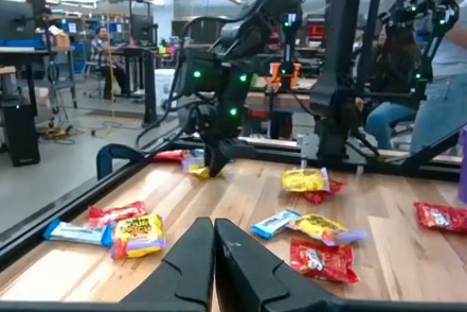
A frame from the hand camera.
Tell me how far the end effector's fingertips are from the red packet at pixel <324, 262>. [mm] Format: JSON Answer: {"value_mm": 322}
